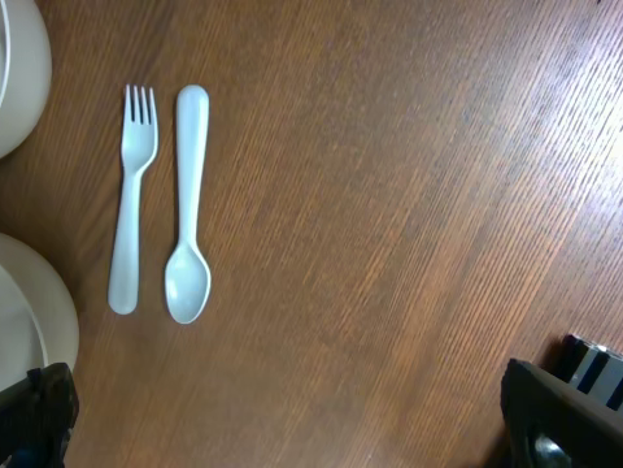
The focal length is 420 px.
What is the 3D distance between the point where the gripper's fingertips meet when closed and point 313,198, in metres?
0.199

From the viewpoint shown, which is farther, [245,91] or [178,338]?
[178,338]

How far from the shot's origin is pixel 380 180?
0.281m

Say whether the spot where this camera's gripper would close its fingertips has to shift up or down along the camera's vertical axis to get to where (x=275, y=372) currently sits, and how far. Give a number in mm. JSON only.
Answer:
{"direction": "down", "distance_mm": 66}

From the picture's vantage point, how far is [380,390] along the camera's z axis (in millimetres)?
304

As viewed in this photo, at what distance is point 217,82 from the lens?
0.904ft

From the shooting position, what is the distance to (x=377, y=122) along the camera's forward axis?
0.903 feet

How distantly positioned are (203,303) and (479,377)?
19.8 centimetres

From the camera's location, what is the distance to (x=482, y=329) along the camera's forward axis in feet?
0.962

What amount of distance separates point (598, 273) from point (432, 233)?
0.107 m

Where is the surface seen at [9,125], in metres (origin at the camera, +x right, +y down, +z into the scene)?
(-0.183, -0.066, 0.240)

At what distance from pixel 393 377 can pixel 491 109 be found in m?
0.189

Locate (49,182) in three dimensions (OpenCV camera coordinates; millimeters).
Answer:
(-192, -38, 293)

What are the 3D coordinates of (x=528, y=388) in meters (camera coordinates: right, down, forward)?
(0.043, 0.031, 0.088)

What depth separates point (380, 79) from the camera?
0.271 meters

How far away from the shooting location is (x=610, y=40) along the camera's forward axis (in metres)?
0.261

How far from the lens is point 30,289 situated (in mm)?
244

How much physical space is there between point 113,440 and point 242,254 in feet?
0.618

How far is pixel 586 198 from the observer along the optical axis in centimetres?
27.6

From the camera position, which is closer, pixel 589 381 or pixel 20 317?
pixel 589 381

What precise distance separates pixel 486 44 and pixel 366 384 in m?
0.236

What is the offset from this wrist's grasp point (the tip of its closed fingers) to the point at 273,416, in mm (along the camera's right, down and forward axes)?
(-21, 102, 218)

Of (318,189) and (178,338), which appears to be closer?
(318,189)

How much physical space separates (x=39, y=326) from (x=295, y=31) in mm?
242

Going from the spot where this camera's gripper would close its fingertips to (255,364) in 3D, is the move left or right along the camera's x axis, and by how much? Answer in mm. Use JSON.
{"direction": "left", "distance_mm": 34}
